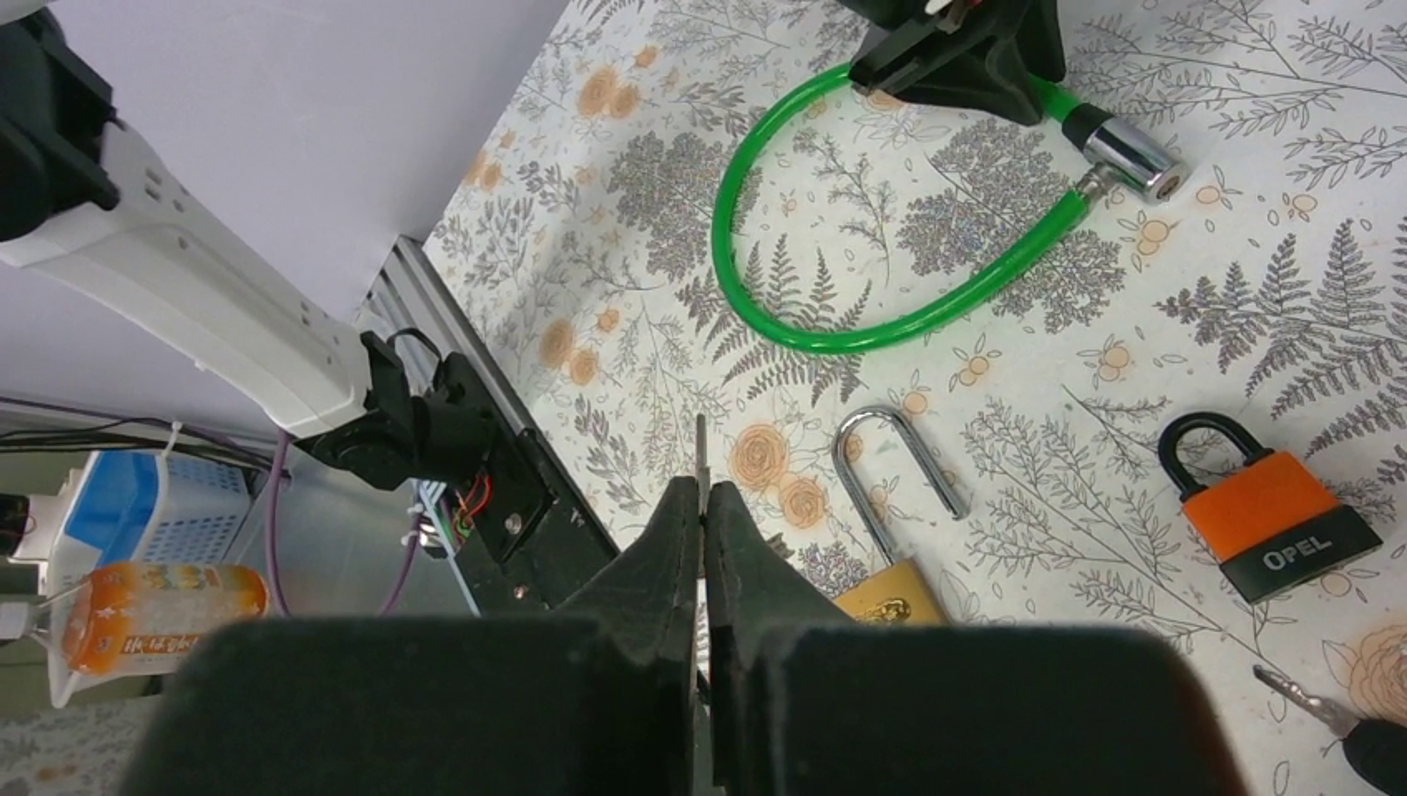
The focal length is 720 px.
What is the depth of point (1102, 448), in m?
0.316
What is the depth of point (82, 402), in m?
0.688
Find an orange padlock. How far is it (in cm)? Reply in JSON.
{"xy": [1276, 526], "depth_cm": 25.6}
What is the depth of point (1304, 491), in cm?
25.6
